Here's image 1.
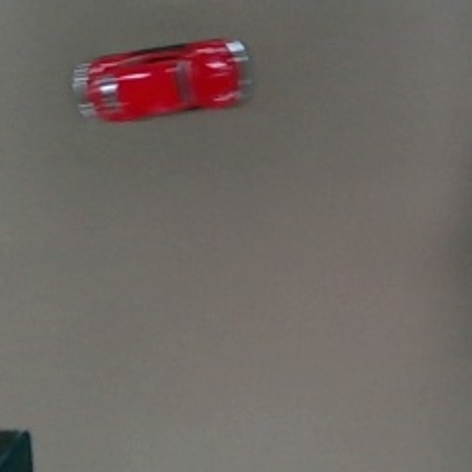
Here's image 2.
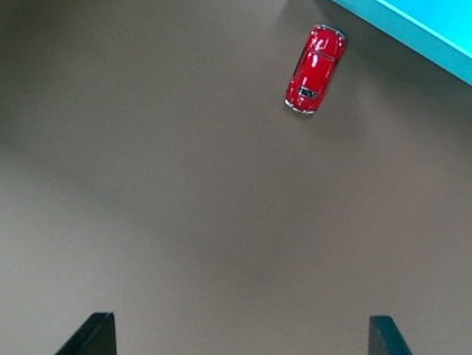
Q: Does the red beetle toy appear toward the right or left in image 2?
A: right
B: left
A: A: right
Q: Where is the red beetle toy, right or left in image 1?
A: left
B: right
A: A: left
